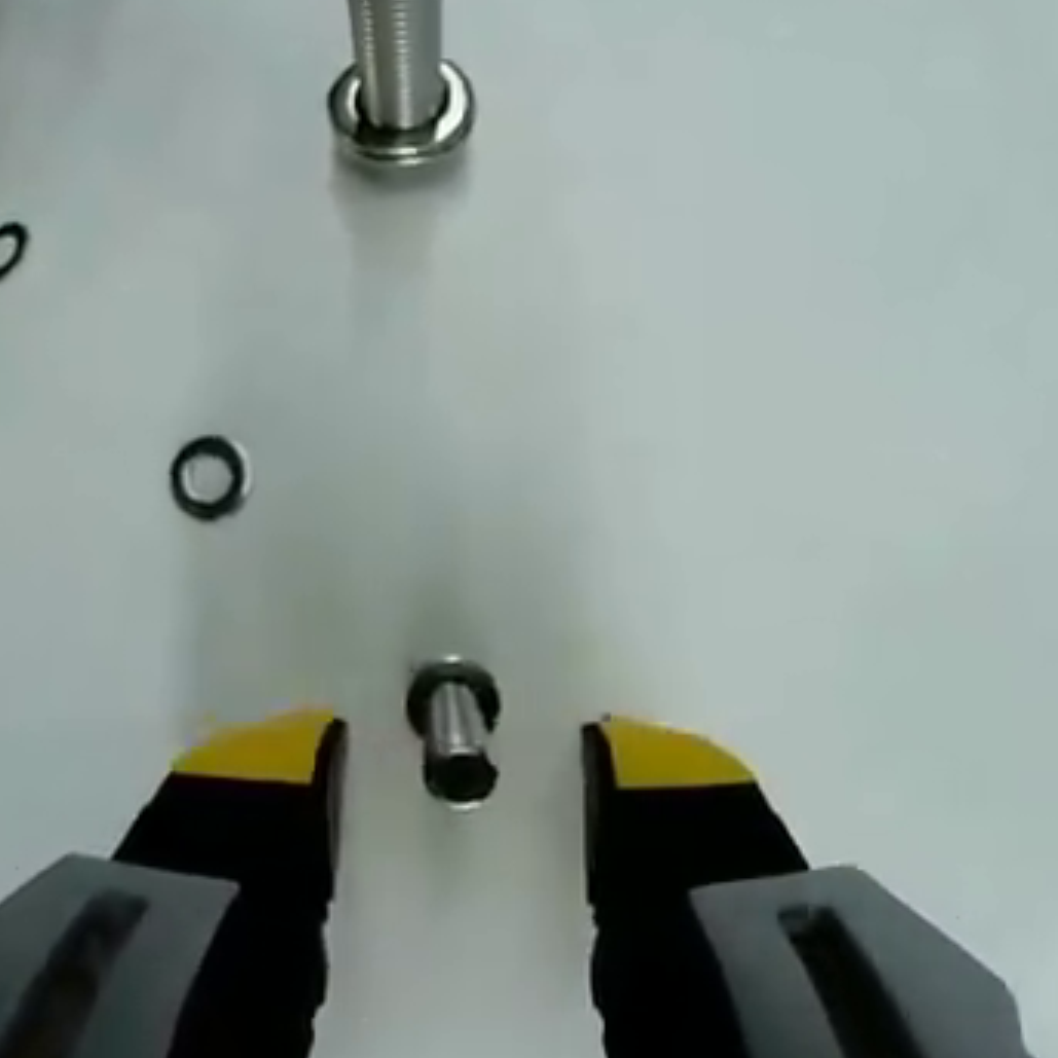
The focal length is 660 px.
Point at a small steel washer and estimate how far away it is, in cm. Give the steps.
Pixel: (211, 448)
Opposite edges: (211, 436), (211, 519)
Apparent size = 519 − 436 = 83 px
Physical size ≈ 1.9 cm
Distance from the camera = focal length × physical size ÷ apparent size = 660 × 1.9 ÷ 83 = 15.1 cm
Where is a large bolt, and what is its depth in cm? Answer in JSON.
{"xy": [402, 100], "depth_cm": 13.2}
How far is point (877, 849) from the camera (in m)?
0.118
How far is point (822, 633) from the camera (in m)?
0.132
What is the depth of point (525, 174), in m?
0.157
